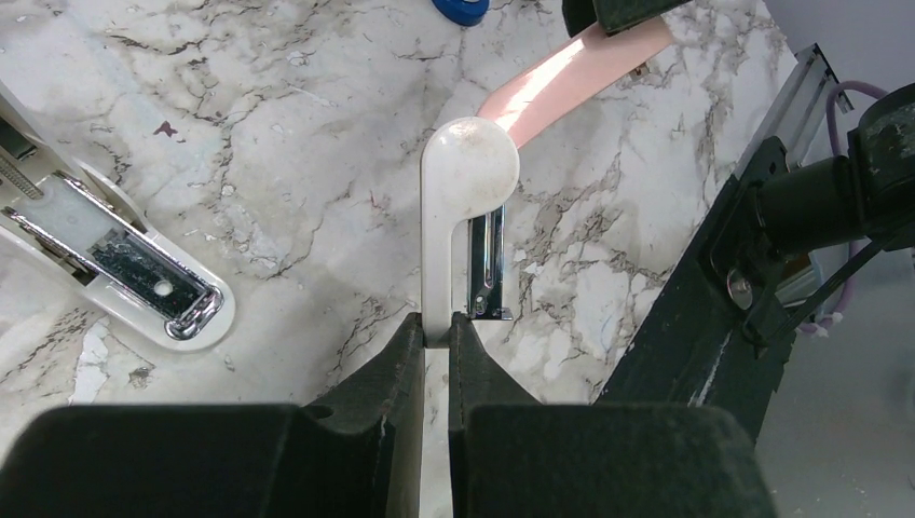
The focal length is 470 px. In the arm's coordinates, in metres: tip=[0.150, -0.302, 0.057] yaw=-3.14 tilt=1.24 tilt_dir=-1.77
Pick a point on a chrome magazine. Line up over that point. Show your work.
Chrome magazine: at (488, 260)
Spot straight below the gripper: (439, 323)
Error right in the image ≈ 0.000 m
Error up in the image ≈ 0.014 m
Image right, in the arm's axes = (cos(yaw), sin(yaw)) = (cos(-3.14), sin(-3.14)) = (-1.000, -0.002)
Image up, in the arm's axes = (-sin(yaw), cos(yaw)) = (0.002, -1.000)
Move = error right · image right + error up · image up = 0.000 · (-1.000, -0.002) + 0.014 · (0.002, -1.000) = (0.000, -0.014) m
Goal = tip + move = (0.150, -0.302) + (0.000, -0.014) = (0.150, -0.316) m
Length of the move = √(0.000² + (-0.014)²) = 0.014 m
Lined up to begin with (within 0.02 m)? 0.014 < 0.02, so yes
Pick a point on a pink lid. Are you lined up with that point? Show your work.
Pink lid: at (562, 81)
Spot straight below the gripper: (439, 323)
Error right in the image ≈ 0.004 m
Error up in the image ≈ 0.055 m
Image right, in the arm's axes = (cos(yaw), sin(yaw)) = (cos(-3.14), sin(-3.14)) = (-1.000, -0.002)
Image up, in the arm's axes = (-sin(yaw), cos(yaw)) = (0.002, -1.000)
Move = error right · image right + error up · image up = 0.004 · (-1.000, -0.002) + 0.055 · (0.002, -1.000) = (-0.004, -0.055) m
Goal = tip + move = (0.150, -0.302) + (-0.004, -0.055) = (0.146, -0.357) m
Length of the move = √((-0.004)² + (-0.055)²) = 0.055 m
Lined up (within 0.02 m)? 0.055 ≥ 0.02, so no
